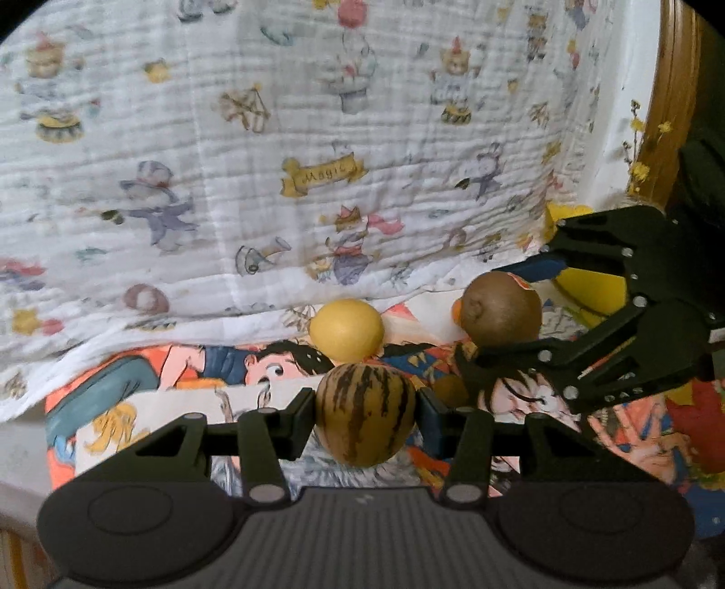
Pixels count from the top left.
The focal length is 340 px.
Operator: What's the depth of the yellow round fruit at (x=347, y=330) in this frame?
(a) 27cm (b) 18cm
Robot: (a) 27cm
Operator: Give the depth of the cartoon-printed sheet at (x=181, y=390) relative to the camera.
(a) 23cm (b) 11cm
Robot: (a) 23cm
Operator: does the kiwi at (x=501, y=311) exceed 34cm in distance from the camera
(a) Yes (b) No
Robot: (b) No
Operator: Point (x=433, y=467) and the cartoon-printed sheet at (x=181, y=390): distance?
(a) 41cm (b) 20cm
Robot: (b) 20cm
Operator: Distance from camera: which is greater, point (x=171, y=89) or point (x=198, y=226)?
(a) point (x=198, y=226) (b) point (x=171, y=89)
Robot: (a) point (x=198, y=226)
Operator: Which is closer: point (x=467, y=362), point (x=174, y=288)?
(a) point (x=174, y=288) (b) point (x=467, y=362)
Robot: (a) point (x=174, y=288)
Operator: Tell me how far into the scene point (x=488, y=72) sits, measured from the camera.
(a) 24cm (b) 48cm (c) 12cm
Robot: (a) 24cm
